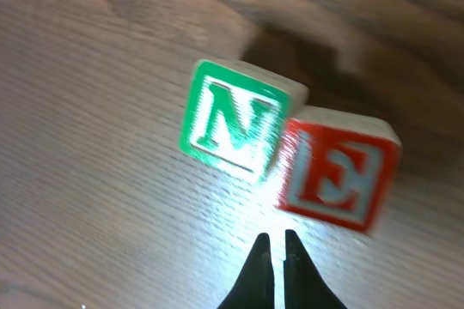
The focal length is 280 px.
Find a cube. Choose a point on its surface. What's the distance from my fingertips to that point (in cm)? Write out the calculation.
Where the fingertips would meet: at (269, 255), depth ~ 9.5 cm
Cube: at (244, 99), depth ~ 7.8 cm
Ahead = object depth - fingertip depth = 7.8 - 9.5 = -1.7 cm
Right of the fingertips ~ -0.7 cm
Down from the fingertips ~ -5.0 cm
Total distance = sqrt(ahead**2 + right**2 + down**2) = sqrt((-1.7)**2 + (-0.7)**2 + (-5.0)**2) = 5.3 cm
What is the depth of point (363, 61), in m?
0.09
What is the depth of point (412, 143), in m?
0.10
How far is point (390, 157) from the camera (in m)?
0.07
